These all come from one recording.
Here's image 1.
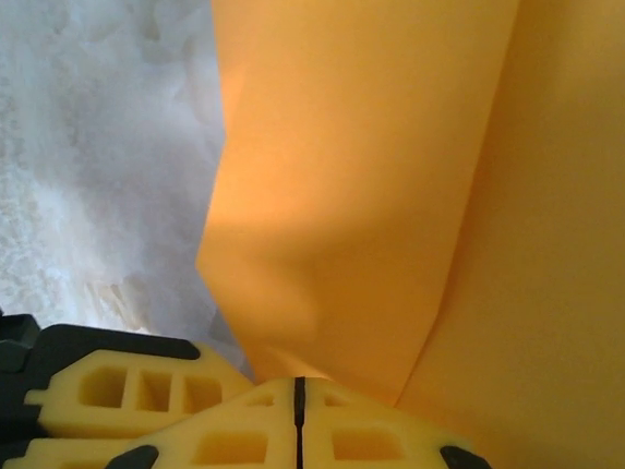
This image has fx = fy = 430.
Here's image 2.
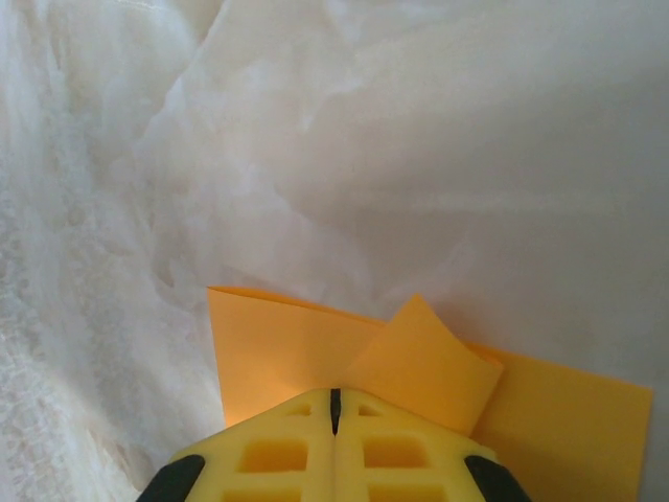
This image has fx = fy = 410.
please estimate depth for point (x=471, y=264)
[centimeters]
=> 7.0 centimeters
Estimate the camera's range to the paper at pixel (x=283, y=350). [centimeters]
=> 10.1 centimeters
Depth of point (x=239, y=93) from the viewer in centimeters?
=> 9.8 centimeters
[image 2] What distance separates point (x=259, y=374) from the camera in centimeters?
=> 10.9 centimeters
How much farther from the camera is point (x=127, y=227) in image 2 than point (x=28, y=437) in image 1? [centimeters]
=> 5.9 centimeters
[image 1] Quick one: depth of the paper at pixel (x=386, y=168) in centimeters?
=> 8.1 centimeters
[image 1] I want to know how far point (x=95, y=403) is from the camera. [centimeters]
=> 10.0 centimeters
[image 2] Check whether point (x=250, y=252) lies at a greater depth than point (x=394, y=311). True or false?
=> true
